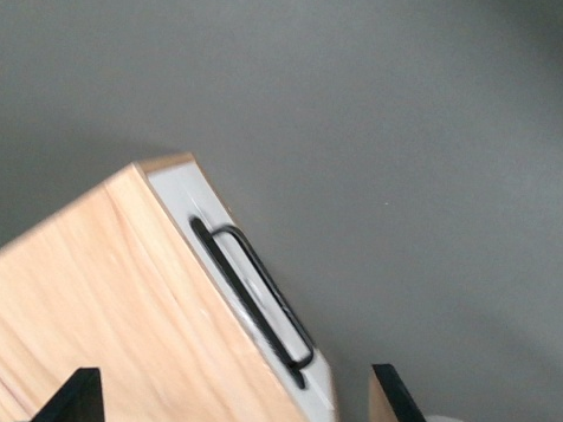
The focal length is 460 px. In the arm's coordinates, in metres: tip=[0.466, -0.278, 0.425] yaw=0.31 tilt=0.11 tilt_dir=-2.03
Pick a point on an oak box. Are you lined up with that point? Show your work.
Oak box: at (121, 336)
Spot straight below the gripper: (283, 215)
Gap right in the image ~ -0.139 m
Gap up in the image ~ -0.075 m
Image right, in the arm's axes = (cos(yaw), sin(yaw)) = (cos(0.31), sin(0.31)) = (0.952, 0.305)
Image up, in the arm's axes = (-sin(yaw), cos(yaw)) = (-0.305, 0.952)
Move = gap right * image right + gap up * image up = -0.139 * (0.952, 0.305) + (-0.075) * (-0.305, 0.952) = (-0.109, -0.114) m
Target = tip + move = (0.466, -0.278) + (-0.109, -0.114) = (0.357, -0.392) m
Distance to move = sqrt((-0.109)**2 + (-0.114)**2) = 0.158 m
Lined up (within 0.02 m)? 0.158 >= 0.02, so no
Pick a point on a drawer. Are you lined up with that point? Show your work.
Drawer: at (251, 290)
Spot straight below the gripper: (283, 215)
Gap right in the image ~ -0.030 m
Gap up in the image ~ -0.060 m
Image right, in the arm's axes = (cos(yaw), sin(yaw)) = (cos(0.31), sin(0.31)) = (0.952, 0.305)
Image up, in the arm's axes = (-sin(yaw), cos(yaw)) = (-0.305, 0.952)
Move = gap right * image right + gap up * image up = -0.030 * (0.952, 0.305) + (-0.060) * (-0.305, 0.952) = (-0.010, -0.066) m
Target = tip + move = (0.466, -0.278) + (-0.010, -0.066) = (0.456, -0.344) m
Distance to move = sqrt((-0.010)**2 + (-0.066)**2) = 0.067 m
Lined up (within 0.02 m)? 0.067 >= 0.02, so no
